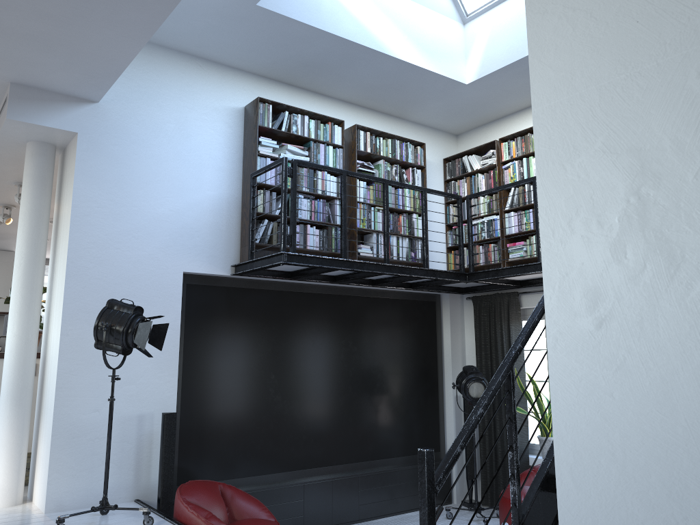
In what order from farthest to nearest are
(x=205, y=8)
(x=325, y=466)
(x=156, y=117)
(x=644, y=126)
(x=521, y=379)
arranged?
1. (x=521, y=379)
2. (x=325, y=466)
3. (x=156, y=117)
4. (x=205, y=8)
5. (x=644, y=126)

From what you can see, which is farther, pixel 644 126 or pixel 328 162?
pixel 328 162

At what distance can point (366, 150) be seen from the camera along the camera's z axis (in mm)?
6673

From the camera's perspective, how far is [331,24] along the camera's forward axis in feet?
17.9

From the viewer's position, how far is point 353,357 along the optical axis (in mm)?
6569

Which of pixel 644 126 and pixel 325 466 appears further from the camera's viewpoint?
pixel 325 466

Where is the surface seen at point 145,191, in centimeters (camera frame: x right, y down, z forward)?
(-181, -42, 536)

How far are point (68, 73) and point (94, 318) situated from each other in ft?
6.39

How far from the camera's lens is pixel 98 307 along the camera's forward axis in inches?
196

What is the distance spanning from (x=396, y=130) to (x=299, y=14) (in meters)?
2.39

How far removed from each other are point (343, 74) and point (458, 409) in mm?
4082

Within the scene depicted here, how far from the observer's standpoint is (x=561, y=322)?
119cm

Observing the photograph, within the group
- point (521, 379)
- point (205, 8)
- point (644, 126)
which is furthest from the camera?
point (521, 379)

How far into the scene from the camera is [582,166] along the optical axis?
1.19 m

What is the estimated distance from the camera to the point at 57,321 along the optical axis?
490 cm

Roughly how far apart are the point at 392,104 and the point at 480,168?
130cm

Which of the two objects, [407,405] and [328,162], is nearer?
[328,162]

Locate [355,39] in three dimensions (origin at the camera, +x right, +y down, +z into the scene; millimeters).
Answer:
(54, -1838, 5617)

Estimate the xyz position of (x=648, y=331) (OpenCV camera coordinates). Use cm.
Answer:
(52, 16, 105)

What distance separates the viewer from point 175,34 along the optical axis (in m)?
5.46

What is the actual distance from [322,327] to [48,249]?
651 cm

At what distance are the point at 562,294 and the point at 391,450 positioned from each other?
5.92m

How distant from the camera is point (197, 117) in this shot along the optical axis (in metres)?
5.78
